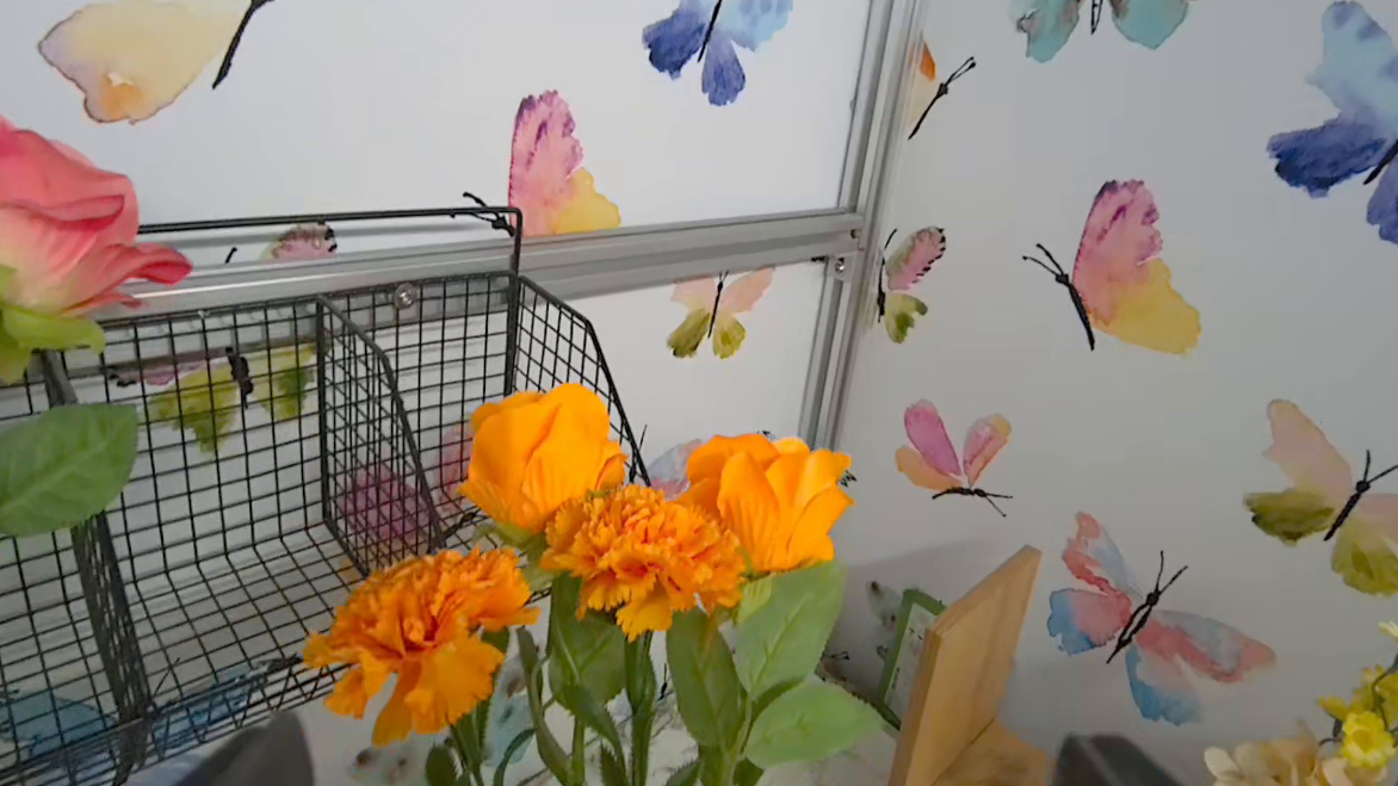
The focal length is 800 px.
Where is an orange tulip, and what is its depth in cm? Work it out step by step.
Pixel: (766, 487)
Opposite edges: (683, 496), (842, 513)
Size in pixels = √((842 - 683)² + (513 - 496)²) = 160 px
Physical size ≈ 6.7 cm
Depth = focal length × physical size / size in pixels = 800 × 6.7 / 160 = 33.5 cm
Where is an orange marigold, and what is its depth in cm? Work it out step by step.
Pixel: (408, 625)
Opposite edges: (390, 568), (463, 715)
Size in pixels = √((463 - 390)² + (715 - 568)²) = 164 px
Physical size ≈ 5.3 cm
Depth = focal length × physical size / size in pixels = 800 × 5.3 / 164 = 25.9 cm
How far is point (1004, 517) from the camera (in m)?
0.71
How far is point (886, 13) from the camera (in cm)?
67.0
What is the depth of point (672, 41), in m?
0.55
